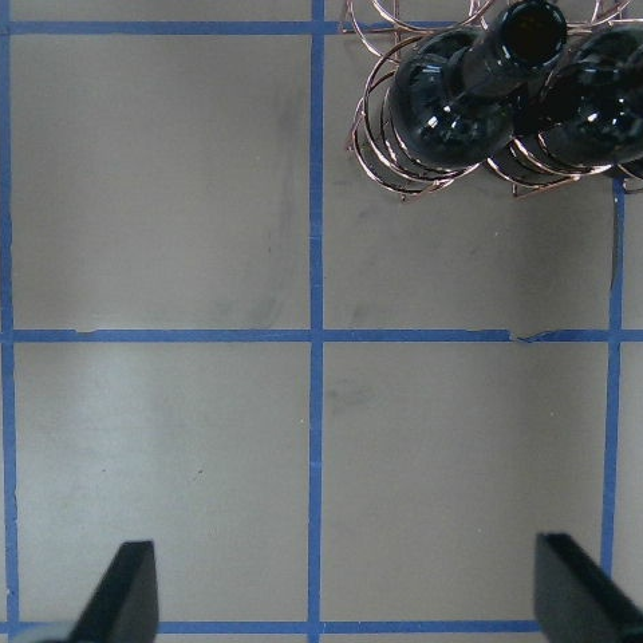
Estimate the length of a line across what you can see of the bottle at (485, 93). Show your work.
Actual size ≈ 6.3 cm
Edges: (460, 28), (505, 141)
Size in pixels = √((505 - 460)² + (141 - 28)²) = 122 px
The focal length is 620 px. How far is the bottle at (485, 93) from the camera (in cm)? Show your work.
Distance = focal length × actual size / size in pixels = 620 × 6.3 / 122 = 32.0 cm
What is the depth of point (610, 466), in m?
0.50
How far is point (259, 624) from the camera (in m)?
0.50
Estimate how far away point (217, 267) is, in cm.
48.5
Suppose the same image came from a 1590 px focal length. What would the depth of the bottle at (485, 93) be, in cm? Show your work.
Distance = focal length × actual size / size in pixels = 1590 × 6.3 / 122 = 82.1 cm
